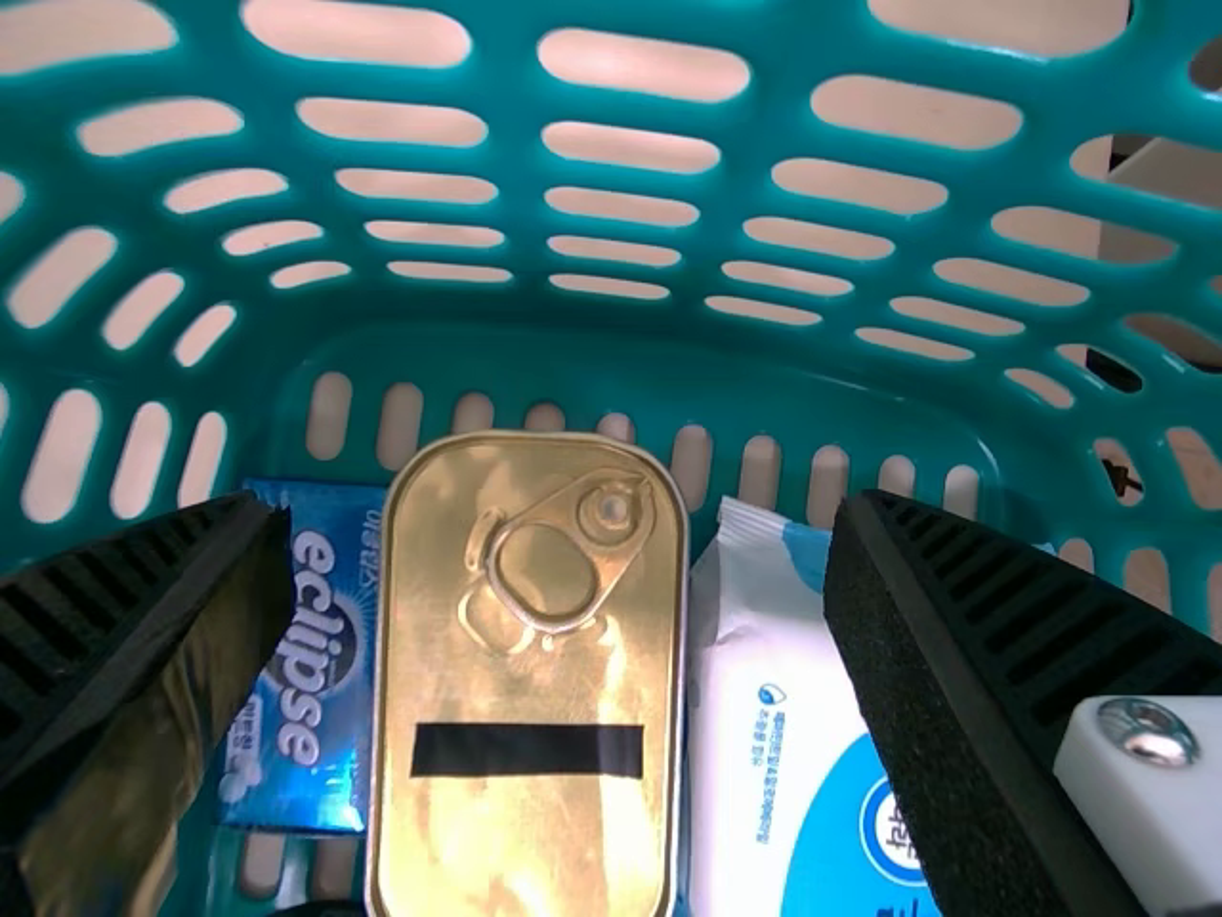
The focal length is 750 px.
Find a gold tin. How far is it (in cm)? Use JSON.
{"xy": [537, 553], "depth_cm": 14.0}
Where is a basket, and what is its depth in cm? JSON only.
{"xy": [787, 243], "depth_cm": 13.2}
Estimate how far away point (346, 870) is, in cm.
18.2
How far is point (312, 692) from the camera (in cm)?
16.1
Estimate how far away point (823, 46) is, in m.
0.082
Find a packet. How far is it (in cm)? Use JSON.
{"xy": [799, 831], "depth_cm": 13.9}
